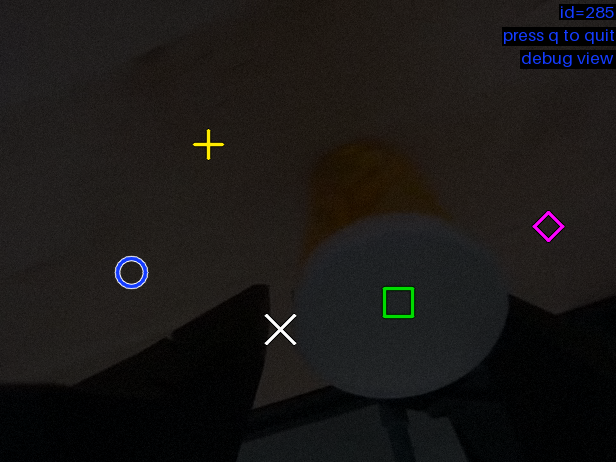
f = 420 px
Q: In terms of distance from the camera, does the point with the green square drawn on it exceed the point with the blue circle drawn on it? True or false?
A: False.
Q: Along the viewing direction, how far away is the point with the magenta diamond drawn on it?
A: 6.2 inches.
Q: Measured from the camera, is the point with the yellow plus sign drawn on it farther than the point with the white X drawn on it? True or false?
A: False.
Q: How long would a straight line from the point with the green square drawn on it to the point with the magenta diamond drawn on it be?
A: 4.2 inches.
